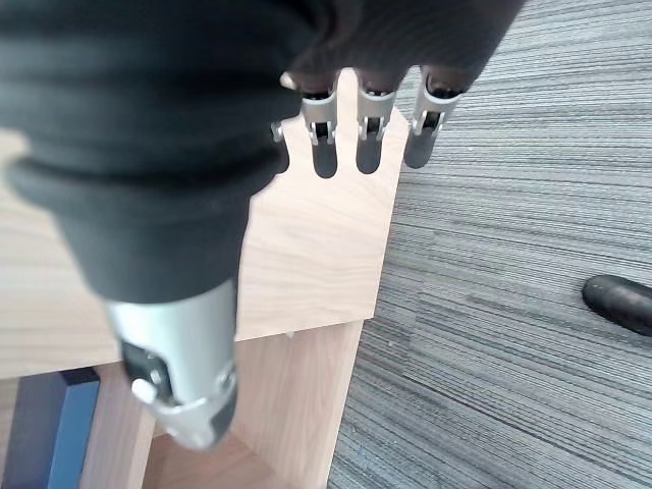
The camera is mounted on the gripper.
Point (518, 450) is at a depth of 0.510 m.
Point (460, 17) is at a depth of 0.068 m.
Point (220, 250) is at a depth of 0.070 m.
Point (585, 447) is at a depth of 0.464 m.
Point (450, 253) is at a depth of 0.577 m.
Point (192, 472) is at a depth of 0.528 m.
